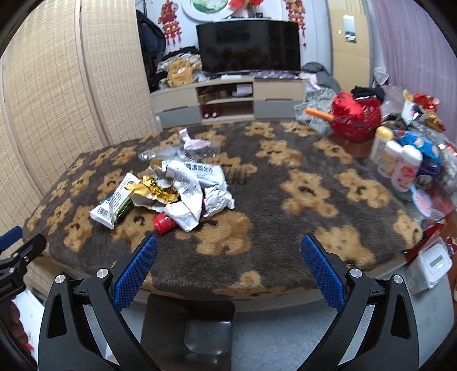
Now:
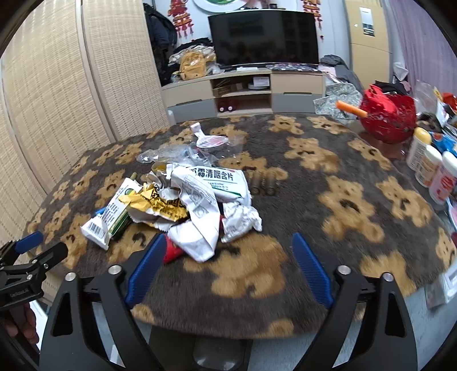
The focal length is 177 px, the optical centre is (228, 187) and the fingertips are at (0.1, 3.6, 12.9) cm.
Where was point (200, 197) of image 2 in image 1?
[188, 183]
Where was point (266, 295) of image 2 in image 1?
[238, 253]
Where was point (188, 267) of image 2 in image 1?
[178, 236]
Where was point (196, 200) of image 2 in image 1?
[185, 185]
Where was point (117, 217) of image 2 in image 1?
[122, 203]
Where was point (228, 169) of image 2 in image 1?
[209, 165]
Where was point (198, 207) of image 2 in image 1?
[186, 190]
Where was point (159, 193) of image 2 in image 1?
[156, 183]
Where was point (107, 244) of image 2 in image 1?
[113, 224]
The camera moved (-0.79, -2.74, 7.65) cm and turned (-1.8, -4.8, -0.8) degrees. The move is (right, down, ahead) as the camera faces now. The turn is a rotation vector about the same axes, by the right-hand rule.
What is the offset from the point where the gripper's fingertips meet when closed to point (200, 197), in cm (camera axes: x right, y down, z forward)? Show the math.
Same point in image 1: (188, 183)
Lens distortion: small
Without the rotation = (188, 183) rotated by (1.8, 4.8, 0.8) degrees = (203, 177)
Shift in y = 177 - 197 = -20 px
Pixels from centre = 177 - 187 = -10 px
Depth = (focal length · move down - pixels from centre · move ahead) / shift = (177 · (-2.74) - (-10) · 7.65) / (-20) = (-484.98 - (-76.5)) / (-20) = -408.48 / (-20) = 20.4 cm
Right of the camera = (x - centre x) · depth / focal length = (200 - 228) · 20.4 / 177 = -3.2 cm
Down from the camera = (y - centre y) · depth / focal length = (197 - 187) · 20.4 / 177 = 1.2 cm
From the fingertips = (right, down, depth) - fingertips = (-3.2, 1.2, 20.4) - (0.1, 3.6, 12.9) = (-3.3, -2.4, 7.5) cm
Is that point where the fingertips would close? no
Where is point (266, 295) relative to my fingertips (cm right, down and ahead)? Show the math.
Same point in image 1: (238, 253)
Lens distortion: too large to triangulate
Depth ≈ 15.1 cm
Right of the camera ≈ 3.9 cm
Down from the camera ≈ 10.9 cm
From the fingertips = (right, down, depth) - fingertips = (3.9, 10.9, 15.1) - (0.1, 3.6, 12.9) = (3.8, 7.3, 2.2) cm
Is that point where the fingertips would close? no
